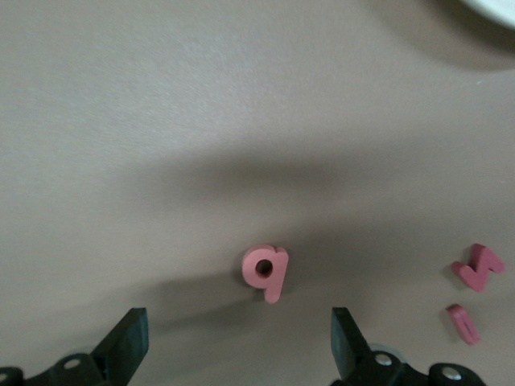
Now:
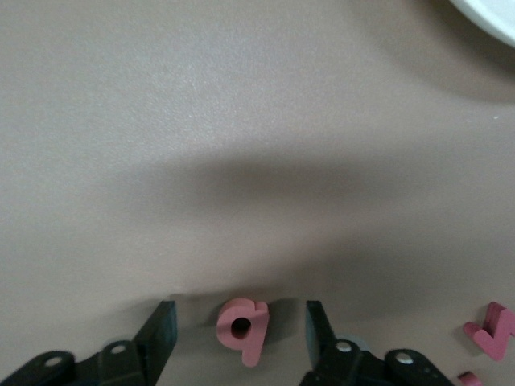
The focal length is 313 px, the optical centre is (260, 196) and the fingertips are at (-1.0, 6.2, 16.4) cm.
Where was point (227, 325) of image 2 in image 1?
[252, 266]
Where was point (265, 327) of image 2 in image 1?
[284, 268]
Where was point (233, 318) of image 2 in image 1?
[257, 260]
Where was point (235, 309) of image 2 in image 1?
[258, 252]
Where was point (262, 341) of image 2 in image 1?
[282, 280]
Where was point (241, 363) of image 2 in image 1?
[264, 300]
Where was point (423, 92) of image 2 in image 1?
[417, 60]
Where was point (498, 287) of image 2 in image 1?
[480, 231]
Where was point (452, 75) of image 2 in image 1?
[443, 46]
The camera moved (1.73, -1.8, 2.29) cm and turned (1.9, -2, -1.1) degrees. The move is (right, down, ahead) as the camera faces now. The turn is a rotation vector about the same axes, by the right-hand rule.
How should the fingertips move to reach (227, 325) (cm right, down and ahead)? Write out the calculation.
Match in image 1: (252, 266)
Lens distortion: small
Without the rotation = (252, 266) rotated by (-1.9, 2, 1.1) degrees = (261, 277)
Shift in y = 277 − 325 = -48 px
Pixels from centre = 277 − 196 = 81 px
Depth = (focal length × move down − pixels from centre × move ahead) / shift = (313 × (-1.8) − 81 × 2.29) / (-48) = (-563.4 − 185.49) / (-48) = -748.89 / (-48) = 15.6 cm
Right of the camera = (x − centre x) × depth / focal length = (227 − 260) × 15.6 / 313 = -1.6 cm
Down from the camera = (y − centre y) × depth / focal length = (325 − 196) × 15.6 / 313 = 6.4 cm
Offset = (right, down, depth) − fingertips = (-1.6, 6.4, 15.6) − (-1.0, 6.2, 16.4) = (-0.6, 0.2, -0.8) cm
Is that point where the fingertips would close? yes
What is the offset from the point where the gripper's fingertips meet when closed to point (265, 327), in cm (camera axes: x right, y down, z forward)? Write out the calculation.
Match in image 1: (284, 268)
Lens distortion: small
Without the rotation = (284, 268) rotated by (-1.9, 2, 1.1) degrees = (294, 280)
Shift in y = 280 − 327 = -47 px
Pixels from centre = 280 − 196 = 84 px
Depth = (focal length × move down − pixels from centre × move ahead) / shift = (313 × (-1.8) − 84 × 2.29) / (-47) = (-563.4 − 192.36) / (-47) = -755.76 / (-47) = 16.1 cm
Right of the camera = (x − centre x) × depth / focal length = (265 − 260) × 16.1 / 313 = 0.3 cm
Down from the camera = (y − centre y) × depth / focal length = (327 − 196) × 16.1 / 313 = 6.7 cm
Offset = (right, down, depth) − fingertips = (0.3, 6.7, 16.1) − (-1.0, 6.2, 16.4) = (1.3, 0.5, -0.3) cm
Is that point where the fingertips would close? yes
